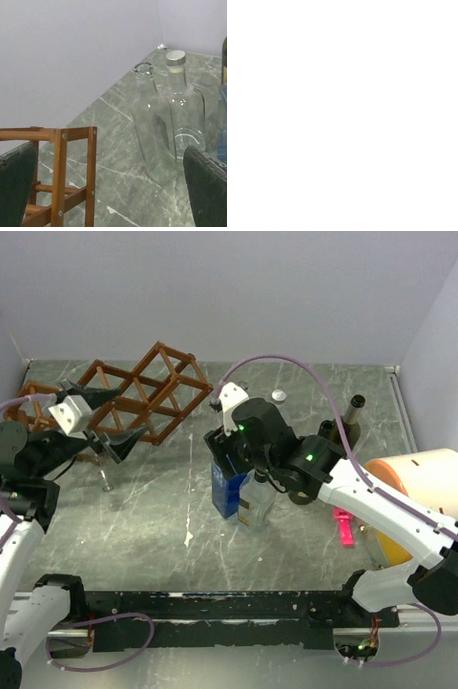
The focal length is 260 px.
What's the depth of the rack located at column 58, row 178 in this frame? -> 13.6 inches
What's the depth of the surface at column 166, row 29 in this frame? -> 38.0 inches
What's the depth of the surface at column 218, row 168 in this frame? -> 4.2 inches
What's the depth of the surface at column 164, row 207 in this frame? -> 19.1 inches
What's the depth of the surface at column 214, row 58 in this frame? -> 33.1 inches
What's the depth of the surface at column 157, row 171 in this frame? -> 21.4 inches
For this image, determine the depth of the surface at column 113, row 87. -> 33.1 inches
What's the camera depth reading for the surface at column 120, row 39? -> 32.8 inches
